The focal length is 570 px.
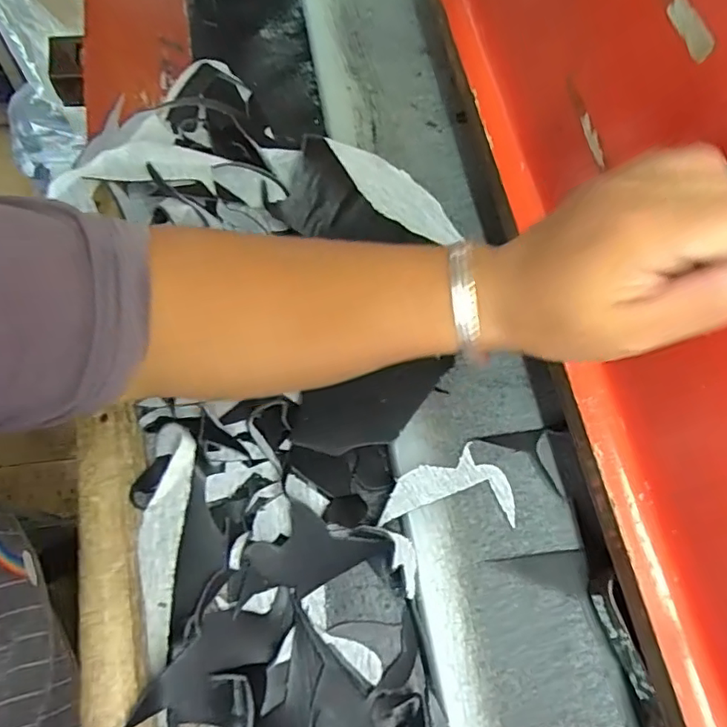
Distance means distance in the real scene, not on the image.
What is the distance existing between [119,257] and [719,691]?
1.336 feet

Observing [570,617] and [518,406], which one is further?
[518,406]

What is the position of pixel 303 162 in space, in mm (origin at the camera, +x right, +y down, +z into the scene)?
(-55, -185, 527)

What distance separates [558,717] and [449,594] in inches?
4.21

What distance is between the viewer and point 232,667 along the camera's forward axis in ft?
1.291

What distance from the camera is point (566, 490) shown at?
45.0 cm

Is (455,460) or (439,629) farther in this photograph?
(455,460)

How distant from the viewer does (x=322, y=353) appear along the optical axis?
0.930 ft

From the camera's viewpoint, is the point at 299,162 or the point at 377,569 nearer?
the point at 377,569

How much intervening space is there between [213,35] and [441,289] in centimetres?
48.8

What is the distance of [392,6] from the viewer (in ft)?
2.056

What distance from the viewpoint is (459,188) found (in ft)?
1.820

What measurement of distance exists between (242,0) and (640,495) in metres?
0.667

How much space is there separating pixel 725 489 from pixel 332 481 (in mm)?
268

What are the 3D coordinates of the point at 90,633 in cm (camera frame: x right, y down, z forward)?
(-17.6, 17.3, 36.7)

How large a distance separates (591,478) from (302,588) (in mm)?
227

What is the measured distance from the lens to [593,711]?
395 millimetres

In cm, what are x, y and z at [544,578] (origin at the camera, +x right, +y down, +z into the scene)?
(13.5, 16.0, 42.6)

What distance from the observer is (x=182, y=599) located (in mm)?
400

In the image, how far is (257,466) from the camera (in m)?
0.453

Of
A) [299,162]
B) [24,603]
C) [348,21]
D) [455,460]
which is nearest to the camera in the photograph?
[24,603]

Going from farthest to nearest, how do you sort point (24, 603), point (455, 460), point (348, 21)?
1. point (348, 21)
2. point (455, 460)
3. point (24, 603)

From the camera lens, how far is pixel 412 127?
580 millimetres
